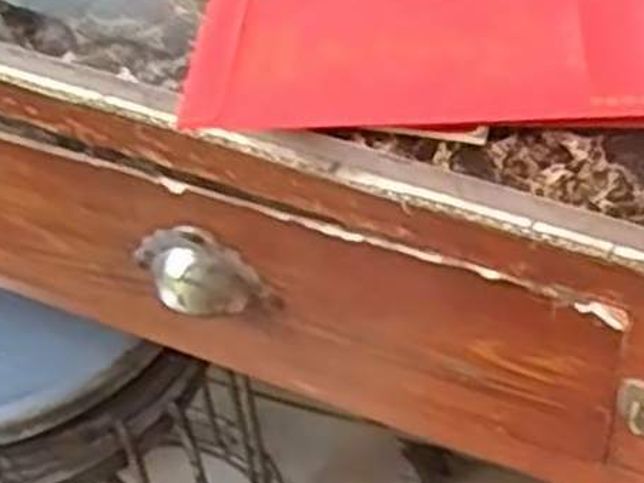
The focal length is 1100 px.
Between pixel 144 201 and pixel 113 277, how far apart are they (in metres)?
0.066

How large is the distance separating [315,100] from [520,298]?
13.3 centimetres

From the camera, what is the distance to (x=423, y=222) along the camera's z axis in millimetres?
453

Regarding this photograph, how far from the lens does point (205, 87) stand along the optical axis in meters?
0.389

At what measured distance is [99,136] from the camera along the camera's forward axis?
1.689 ft

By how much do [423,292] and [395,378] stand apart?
0.205ft

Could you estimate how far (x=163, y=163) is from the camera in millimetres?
510

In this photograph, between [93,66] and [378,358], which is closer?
[93,66]

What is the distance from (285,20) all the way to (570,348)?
0.181 metres

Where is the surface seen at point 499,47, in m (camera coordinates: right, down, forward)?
(0.063, -0.069, 0.385)

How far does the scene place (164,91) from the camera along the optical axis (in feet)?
1.365

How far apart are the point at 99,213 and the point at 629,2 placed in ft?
0.881

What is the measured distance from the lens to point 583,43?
0.381 meters

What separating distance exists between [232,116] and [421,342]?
6.46 inches

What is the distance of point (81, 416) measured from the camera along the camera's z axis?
749 millimetres

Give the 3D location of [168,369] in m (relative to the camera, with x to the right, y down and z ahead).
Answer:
(-0.099, 0.085, 0.777)

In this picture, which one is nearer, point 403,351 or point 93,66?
point 93,66

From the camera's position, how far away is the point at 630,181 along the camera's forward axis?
353 mm

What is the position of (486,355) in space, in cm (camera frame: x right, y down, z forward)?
(7.3, 5.0, 48.4)

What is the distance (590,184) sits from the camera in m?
0.354
